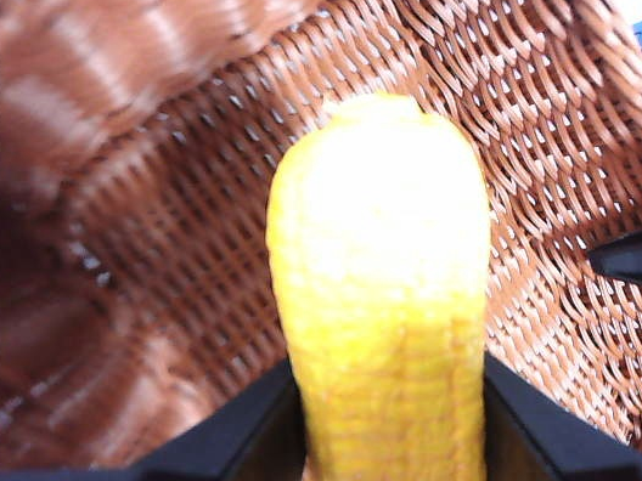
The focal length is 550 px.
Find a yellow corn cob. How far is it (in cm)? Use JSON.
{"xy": [378, 207], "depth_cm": 10.1}
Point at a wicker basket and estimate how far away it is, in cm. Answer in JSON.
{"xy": [159, 79], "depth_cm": 18.2}
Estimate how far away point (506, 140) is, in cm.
21.9
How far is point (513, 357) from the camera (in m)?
0.239
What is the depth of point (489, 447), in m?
0.121
